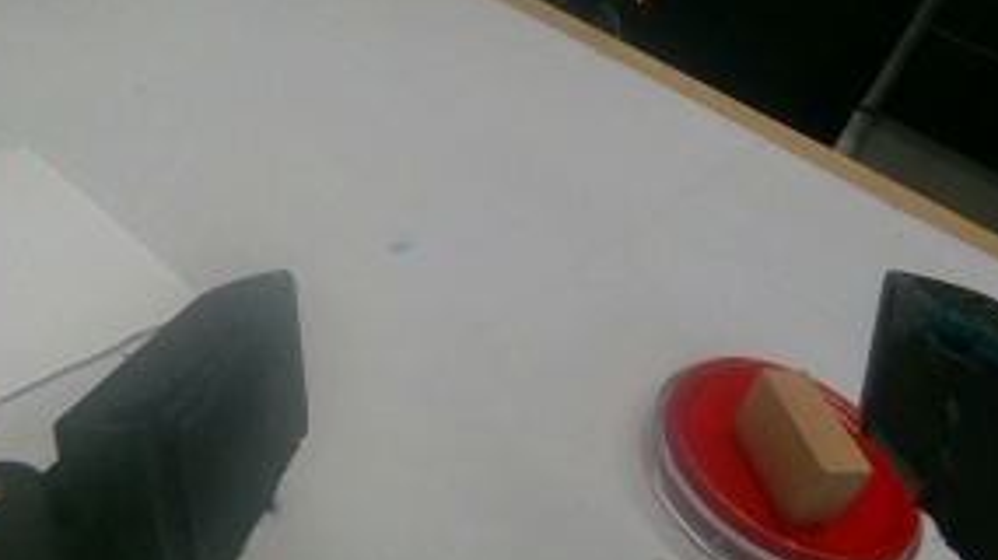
Prompt: How broad is the small tan block (centimetres)? A rough figure will do.
Response: 3

Prompt: real length of the small tan block (centimetres)? A rough figure will do.
Response: 4

